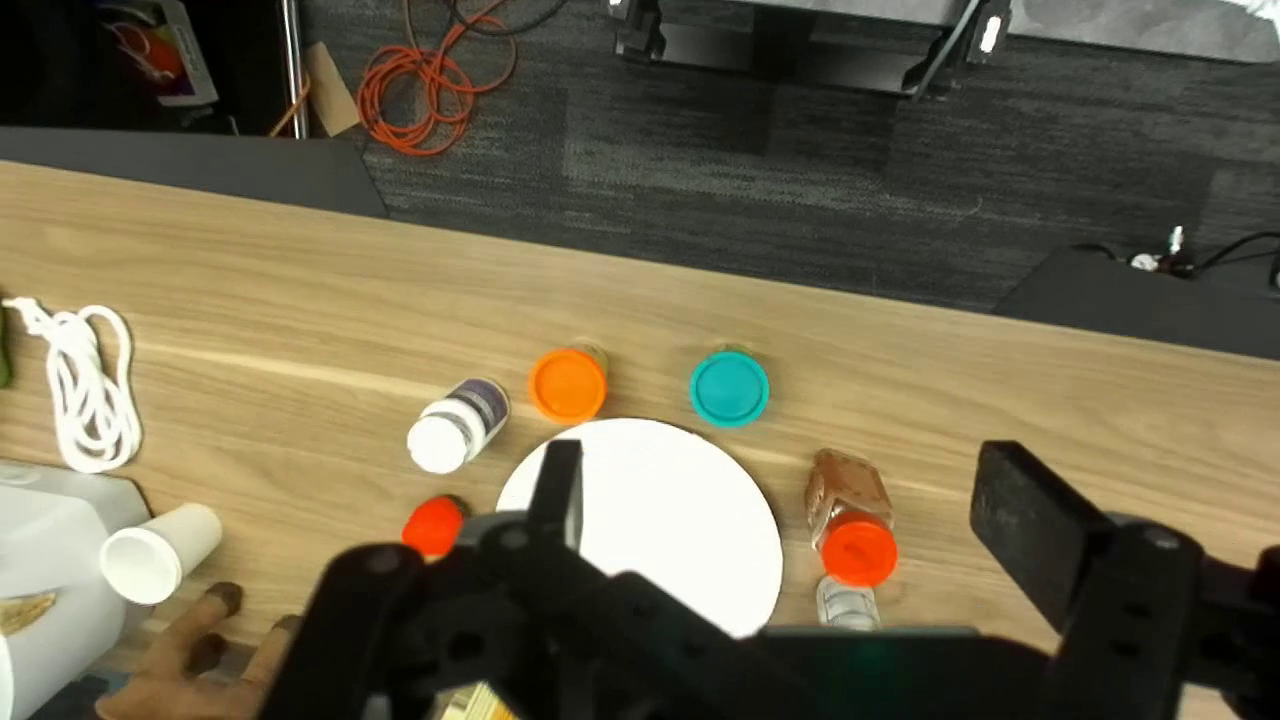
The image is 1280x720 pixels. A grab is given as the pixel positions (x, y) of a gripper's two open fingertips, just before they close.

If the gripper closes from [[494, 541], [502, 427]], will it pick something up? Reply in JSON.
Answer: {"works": false, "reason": "slips"}

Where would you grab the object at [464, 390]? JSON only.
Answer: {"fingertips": [[424, 391], [490, 461]]}

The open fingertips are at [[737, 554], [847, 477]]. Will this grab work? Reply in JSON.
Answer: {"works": false, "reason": "slips"}

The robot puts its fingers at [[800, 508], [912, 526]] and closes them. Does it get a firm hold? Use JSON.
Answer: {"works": true}

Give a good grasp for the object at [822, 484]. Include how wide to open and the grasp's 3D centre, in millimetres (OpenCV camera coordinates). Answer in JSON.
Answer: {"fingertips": [[802, 517], [905, 537]], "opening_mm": 64, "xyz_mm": [131, 102, 458]}

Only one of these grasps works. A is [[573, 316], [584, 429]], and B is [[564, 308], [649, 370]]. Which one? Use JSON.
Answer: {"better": "A", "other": "slips"}

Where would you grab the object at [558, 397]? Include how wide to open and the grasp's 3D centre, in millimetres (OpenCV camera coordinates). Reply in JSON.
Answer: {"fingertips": [[537, 341], [618, 407]], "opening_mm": 73, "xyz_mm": [-47, 7, 514]}

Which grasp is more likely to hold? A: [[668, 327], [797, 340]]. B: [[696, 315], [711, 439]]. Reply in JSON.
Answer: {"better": "B", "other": "slips"}

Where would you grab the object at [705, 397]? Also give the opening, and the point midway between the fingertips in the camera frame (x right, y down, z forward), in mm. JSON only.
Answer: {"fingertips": [[679, 372], [781, 382]], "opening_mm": 69, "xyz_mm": [59, 9, 500]}

